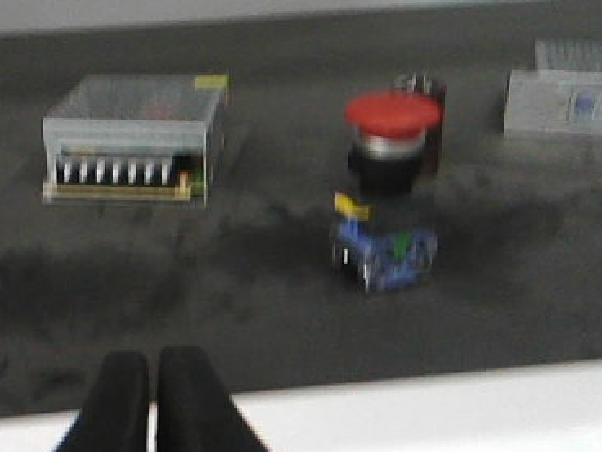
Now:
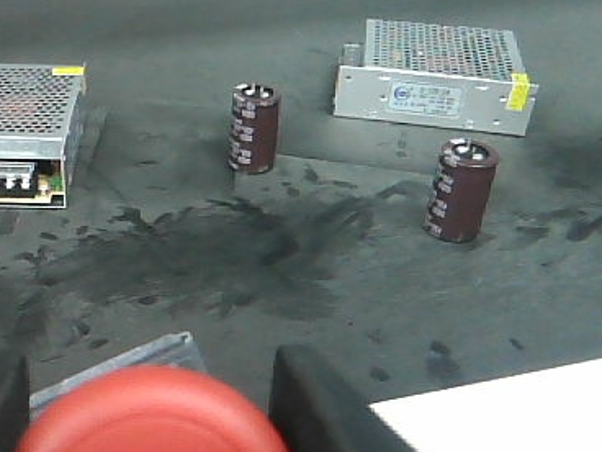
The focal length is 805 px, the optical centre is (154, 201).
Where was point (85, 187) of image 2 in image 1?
[228, 187]
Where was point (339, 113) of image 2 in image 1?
[510, 130]
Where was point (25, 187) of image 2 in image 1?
[164, 179]
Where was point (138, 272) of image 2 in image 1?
[288, 256]
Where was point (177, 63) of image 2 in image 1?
[323, 94]
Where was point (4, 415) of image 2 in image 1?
on the gripper
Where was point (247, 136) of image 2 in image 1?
hidden
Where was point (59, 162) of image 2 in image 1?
[201, 157]
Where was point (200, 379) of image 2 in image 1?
moved
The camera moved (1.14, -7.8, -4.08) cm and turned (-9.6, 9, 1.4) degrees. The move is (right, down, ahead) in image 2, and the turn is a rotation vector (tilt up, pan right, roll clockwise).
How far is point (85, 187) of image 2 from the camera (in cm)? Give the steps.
In image 1: (228, 187)
Lens distortion: small
Without the rotation = (228, 187) rotated by (9.6, -9, -1.4) degrees = (99, 50)
Parallax in y = 50 − 187 = -137 px
Pixels from centre = 50 − 201 = -151 px
Depth = (focal length × move down − pixels from centre × move ahead) ÷ parallax = (805 × (-7.8) − (-151) × (-4.08)) ÷ (-137) = (-6279 − 616.08) ÷ (-137) = -6895.08 ÷ (-137) = 50.3 cm
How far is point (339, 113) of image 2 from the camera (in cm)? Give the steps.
In image 1: (510, 130)
Lens distortion: small
Without the rotation = (510, 130) rotated by (9.6, -9, -1.4) degrees = (372, -9)
Parallax in y = -9 − 113 = -122 px
Pixels from centre = -9 − 201 = -210 px
Depth = (focal length × move down − pixels from centre × move ahead) ÷ parallax = (805 × (-7.8) − (-210) × (-4.08)) ÷ (-122) = (-6279 − 856.8) ÷ (-122) = -7135.8 ÷ (-122) = 58.5 cm
